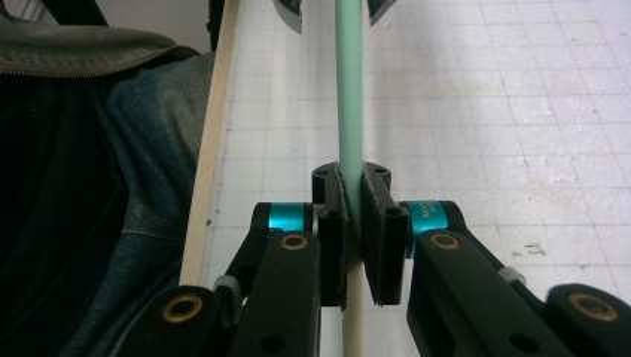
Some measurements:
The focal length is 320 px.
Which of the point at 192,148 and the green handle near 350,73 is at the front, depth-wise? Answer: Pretty sure it's the green handle near 350,73.
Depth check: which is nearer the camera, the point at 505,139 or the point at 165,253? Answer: It looks like the point at 505,139 is nearer.
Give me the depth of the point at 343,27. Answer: It's about 87 millimetres away.
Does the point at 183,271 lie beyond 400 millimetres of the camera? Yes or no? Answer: no
